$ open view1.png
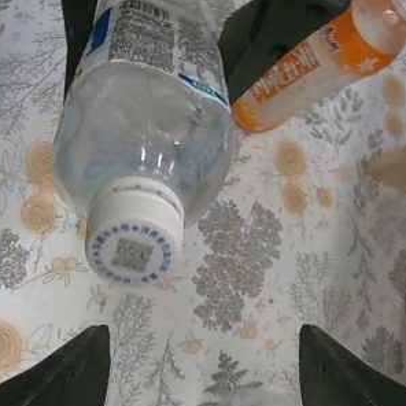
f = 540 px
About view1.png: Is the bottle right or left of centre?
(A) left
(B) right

(B) right

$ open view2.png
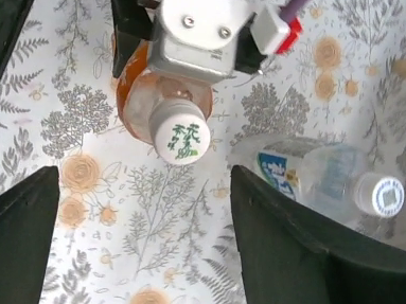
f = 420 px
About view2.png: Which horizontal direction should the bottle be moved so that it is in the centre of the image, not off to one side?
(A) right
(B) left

(B) left

